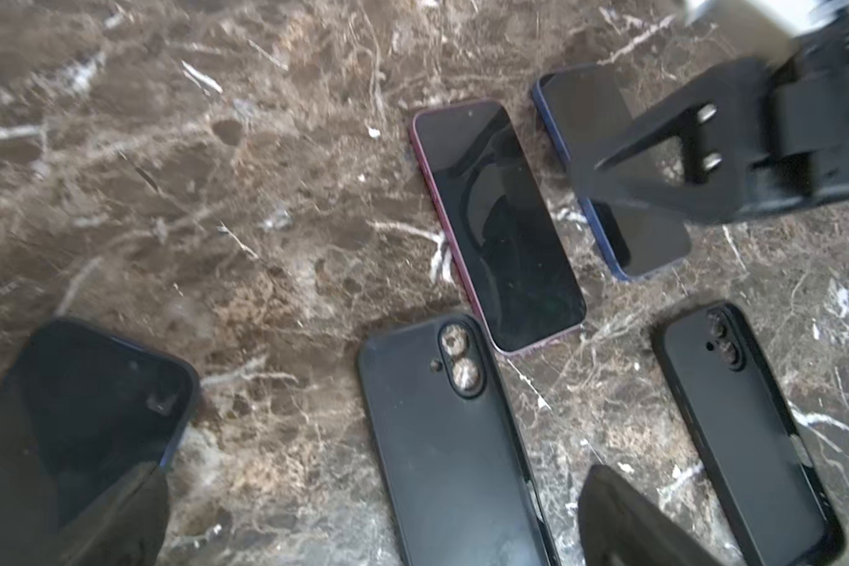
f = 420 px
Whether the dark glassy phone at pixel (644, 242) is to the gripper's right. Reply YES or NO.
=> YES
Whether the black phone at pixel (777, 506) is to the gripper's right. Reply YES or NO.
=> YES
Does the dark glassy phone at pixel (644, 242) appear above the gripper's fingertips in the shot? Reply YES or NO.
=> YES.
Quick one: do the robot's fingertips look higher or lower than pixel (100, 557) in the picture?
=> In the picture, the robot's fingertips appear higher than pixel (100, 557).
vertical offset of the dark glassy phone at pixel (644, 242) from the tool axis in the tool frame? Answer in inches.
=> The gripper should go 1.3 in down.
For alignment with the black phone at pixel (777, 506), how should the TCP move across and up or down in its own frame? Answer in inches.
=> Move 9.7 in right and 6.1 in down.
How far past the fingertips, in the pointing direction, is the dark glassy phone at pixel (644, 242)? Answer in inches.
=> 7.5 in along the approach axis.
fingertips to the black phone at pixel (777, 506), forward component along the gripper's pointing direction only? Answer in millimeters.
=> Roughly 96 mm ahead of the tips.
